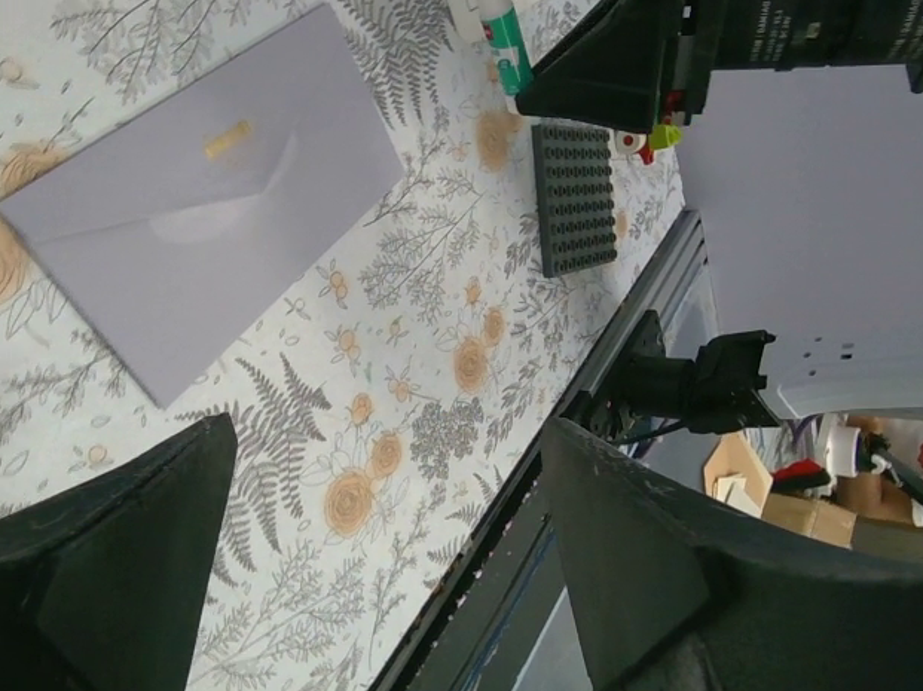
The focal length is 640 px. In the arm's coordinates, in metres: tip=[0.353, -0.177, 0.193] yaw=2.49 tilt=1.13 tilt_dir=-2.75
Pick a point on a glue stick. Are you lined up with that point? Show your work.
Glue stick: at (520, 70)
Where the gripper would land if lowered straight down: (80, 401)
Gap right in the picture ~ 0.201 m
Gap up in the picture ~ 0.183 m
Picture right, in the arm's axes = (cos(yaw), sin(yaw)) = (cos(2.49), sin(2.49)) = (-0.795, 0.606)
Picture up, in the arm's axes = (-sin(yaw), cos(yaw)) = (-0.606, -0.795)
Move = gap right * picture right + gap up * picture up = 0.201 * (-0.795, 0.606) + 0.183 * (-0.606, -0.795) = (-0.271, -0.024) m
Goal = tip + move = (0.353, -0.177) + (-0.271, -0.024) = (0.082, -0.201) m
Distance to move = sqrt((-0.271)**2 + (-0.024)**2) = 0.272 m
Lined up (within 0.02 m)? 0.272 >= 0.02, so no
